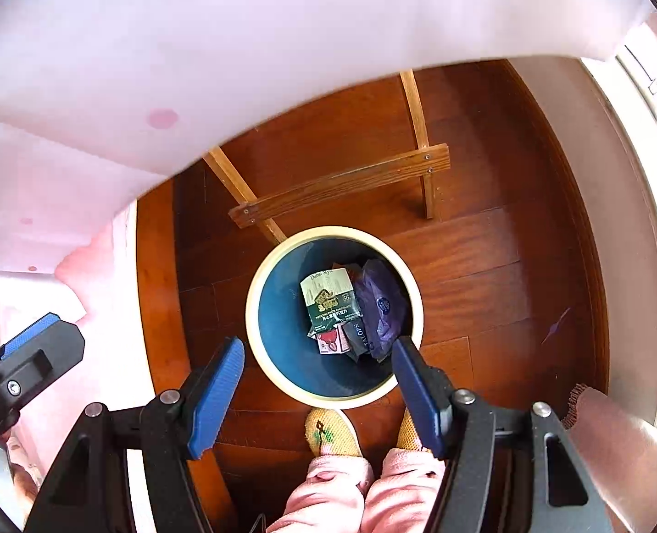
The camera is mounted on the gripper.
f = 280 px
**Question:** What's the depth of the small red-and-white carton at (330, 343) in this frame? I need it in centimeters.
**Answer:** Maybe 51 centimeters.

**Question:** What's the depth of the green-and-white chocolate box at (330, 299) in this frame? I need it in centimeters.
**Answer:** Maybe 49 centimeters.

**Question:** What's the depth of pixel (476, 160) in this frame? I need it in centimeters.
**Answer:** Maybe 57 centimeters.

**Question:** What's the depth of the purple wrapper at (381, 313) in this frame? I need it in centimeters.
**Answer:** Maybe 45 centimeters.

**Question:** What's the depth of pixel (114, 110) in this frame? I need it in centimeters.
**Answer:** Maybe 6 centimeters.

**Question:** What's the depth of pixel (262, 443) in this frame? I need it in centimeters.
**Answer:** Maybe 65 centimeters.

